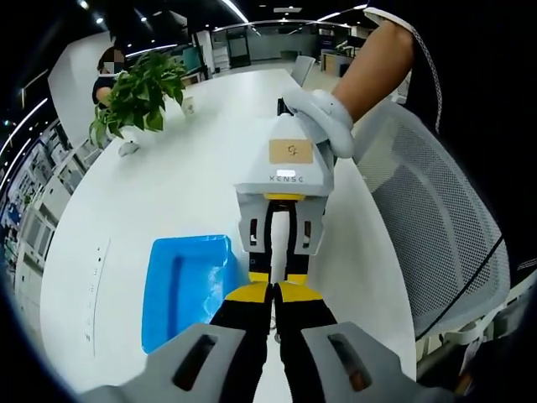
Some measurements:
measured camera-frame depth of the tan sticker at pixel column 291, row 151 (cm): 9.8
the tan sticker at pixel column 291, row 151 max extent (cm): 2.5
